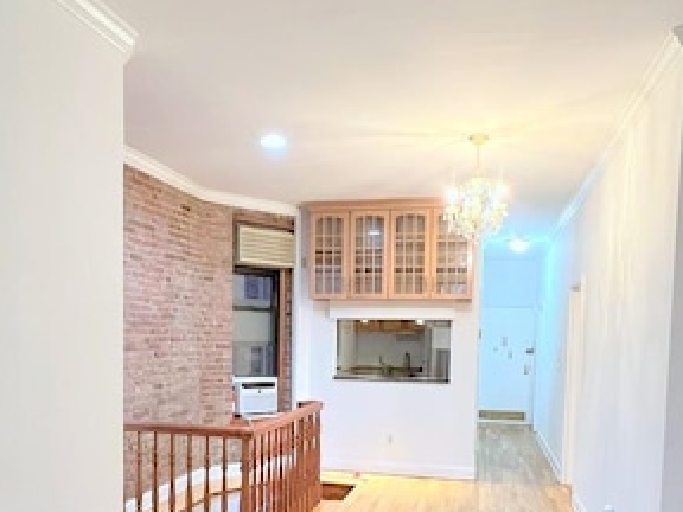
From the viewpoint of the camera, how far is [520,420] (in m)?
10.3

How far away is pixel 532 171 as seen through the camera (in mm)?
5240

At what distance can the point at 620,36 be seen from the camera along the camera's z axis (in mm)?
2967

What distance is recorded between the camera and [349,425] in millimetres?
6423

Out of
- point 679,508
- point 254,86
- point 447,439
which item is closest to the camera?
point 679,508

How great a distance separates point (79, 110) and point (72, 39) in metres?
0.26

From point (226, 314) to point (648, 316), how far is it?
13.1 feet

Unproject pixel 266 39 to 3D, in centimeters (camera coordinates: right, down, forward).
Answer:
(-33, -91, 302)

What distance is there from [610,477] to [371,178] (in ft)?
9.97

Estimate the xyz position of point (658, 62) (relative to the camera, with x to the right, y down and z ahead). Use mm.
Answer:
(1485, -857, 3183)

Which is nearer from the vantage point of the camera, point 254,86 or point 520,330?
point 254,86

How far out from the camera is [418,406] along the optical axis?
6275 millimetres

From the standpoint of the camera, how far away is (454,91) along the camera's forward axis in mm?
3572

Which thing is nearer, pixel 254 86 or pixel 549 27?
pixel 549 27

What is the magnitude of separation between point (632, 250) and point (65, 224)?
2.97 meters

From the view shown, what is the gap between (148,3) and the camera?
9.00ft

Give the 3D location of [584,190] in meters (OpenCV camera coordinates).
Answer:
(2.13, -0.50, 5.72)

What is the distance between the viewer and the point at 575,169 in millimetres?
5180

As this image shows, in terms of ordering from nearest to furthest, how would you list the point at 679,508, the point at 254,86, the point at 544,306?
the point at 679,508
the point at 254,86
the point at 544,306

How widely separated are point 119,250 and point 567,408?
15.6ft

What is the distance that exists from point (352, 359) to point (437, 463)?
4.60 feet

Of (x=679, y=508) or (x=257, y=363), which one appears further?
(x=257, y=363)

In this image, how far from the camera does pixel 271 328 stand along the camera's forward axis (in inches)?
261
